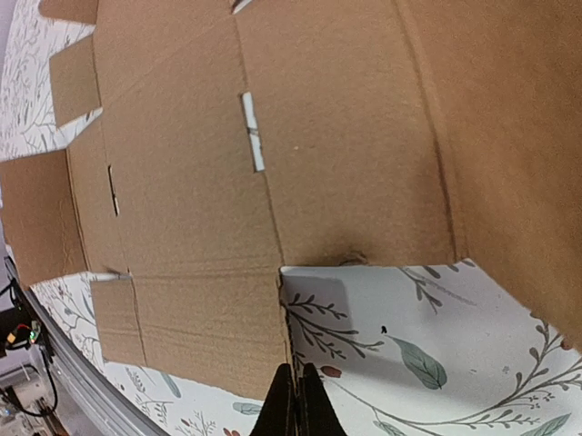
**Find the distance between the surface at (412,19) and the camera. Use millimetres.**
Approximately 73 millimetres.

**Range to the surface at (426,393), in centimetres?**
Roughly 9.1 centimetres.

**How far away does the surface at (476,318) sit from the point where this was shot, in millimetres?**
80 millimetres from the camera.

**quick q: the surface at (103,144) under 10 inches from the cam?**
Yes.

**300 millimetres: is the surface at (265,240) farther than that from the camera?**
No.

